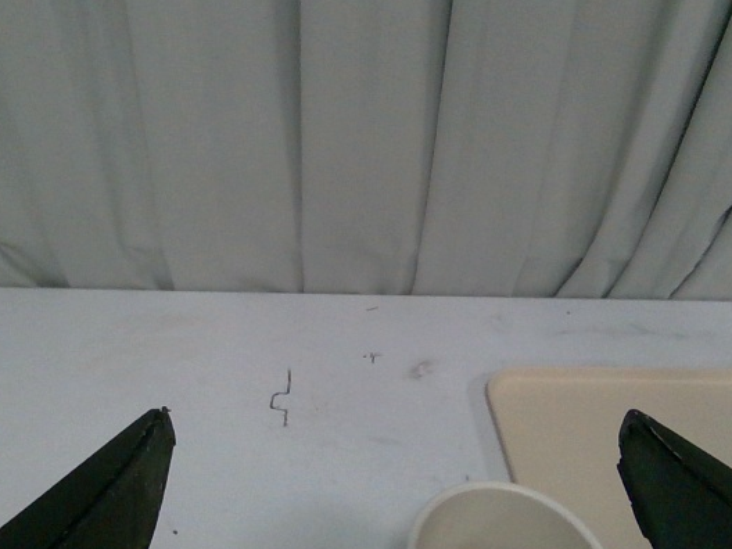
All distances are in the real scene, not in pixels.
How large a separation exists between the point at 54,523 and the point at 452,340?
0.494 metres

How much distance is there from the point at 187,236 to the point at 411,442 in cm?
29.8

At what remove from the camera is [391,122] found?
19.05 inches

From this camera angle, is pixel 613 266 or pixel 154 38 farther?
pixel 613 266

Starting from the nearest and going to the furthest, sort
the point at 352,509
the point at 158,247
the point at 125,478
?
the point at 125,478, the point at 352,509, the point at 158,247

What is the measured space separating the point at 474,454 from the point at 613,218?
0.902 ft

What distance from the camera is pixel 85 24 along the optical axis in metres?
0.435

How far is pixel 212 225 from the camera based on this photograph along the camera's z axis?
54.1 cm

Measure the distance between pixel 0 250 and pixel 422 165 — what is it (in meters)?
0.455

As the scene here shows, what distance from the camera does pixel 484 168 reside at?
51.2cm

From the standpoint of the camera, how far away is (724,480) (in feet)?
0.268

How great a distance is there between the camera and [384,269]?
22.98 inches

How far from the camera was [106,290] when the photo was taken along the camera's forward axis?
1.969 feet

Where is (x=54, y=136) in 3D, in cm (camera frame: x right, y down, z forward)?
(-27.9, -12.4, 48.2)

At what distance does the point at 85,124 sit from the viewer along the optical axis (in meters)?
0.477

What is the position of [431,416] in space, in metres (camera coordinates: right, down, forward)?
(0.054, 0.117, 0.454)

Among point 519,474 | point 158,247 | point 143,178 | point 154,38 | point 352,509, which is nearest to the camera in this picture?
point 352,509

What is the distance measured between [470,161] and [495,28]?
0.112 meters

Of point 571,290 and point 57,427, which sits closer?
point 57,427

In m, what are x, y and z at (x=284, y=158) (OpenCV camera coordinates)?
(-0.074, -0.105, 0.504)

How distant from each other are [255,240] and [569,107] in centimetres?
31.3

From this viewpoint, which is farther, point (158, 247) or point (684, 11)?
point (158, 247)

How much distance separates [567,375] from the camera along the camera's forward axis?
0.499m
